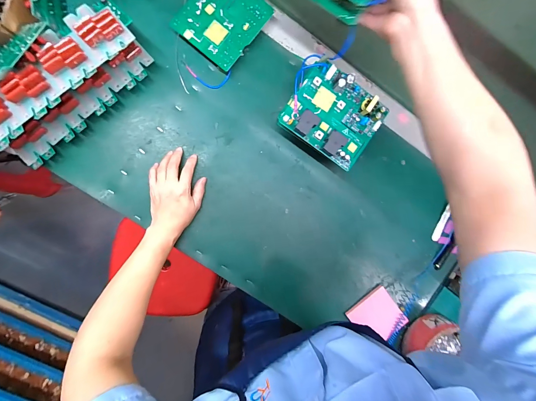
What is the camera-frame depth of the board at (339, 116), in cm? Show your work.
Edges: (297, 83), (373, 135)
Actual size across the line of sight ~ 13.5 cm
Size in the image = sqrt((373 - 297)**2 + (135 - 83)**2) = 92 px
Focal length ~ 250 px
Depth = focal length * actual size / size in the image = 250 * 13.5 / 92 = 36.7 cm
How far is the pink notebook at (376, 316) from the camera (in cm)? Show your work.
Edges: (362, 298), (395, 338)
Actual size across the line of sight ~ 9.7 cm
Size in the image = sqrt((395 - 362)**2 + (338 - 298)**2) = 52 px
Depth = focal length * actual size / size in the image = 250 * 9.7 / 52 = 46.6 cm
